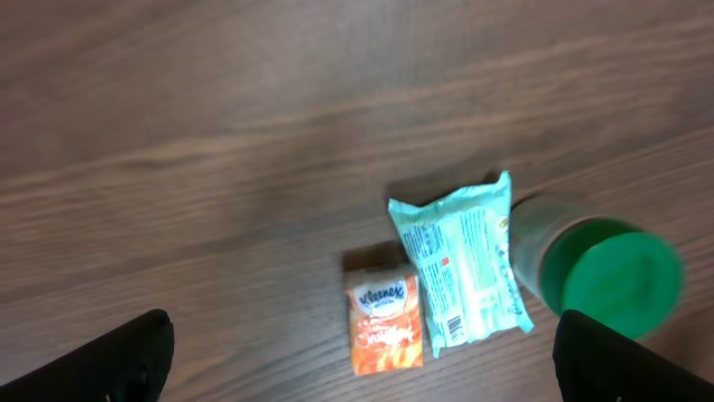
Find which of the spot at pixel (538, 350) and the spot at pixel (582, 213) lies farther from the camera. spot at pixel (538, 350)
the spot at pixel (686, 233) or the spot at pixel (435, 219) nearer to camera spot at pixel (435, 219)
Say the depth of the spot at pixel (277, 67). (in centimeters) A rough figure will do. 23
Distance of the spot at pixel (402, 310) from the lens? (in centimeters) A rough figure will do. 25
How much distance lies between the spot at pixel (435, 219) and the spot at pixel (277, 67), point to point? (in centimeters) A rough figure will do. 14
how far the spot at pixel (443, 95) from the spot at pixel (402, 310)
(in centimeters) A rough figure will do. 15
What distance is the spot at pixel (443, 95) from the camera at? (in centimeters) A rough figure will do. 24
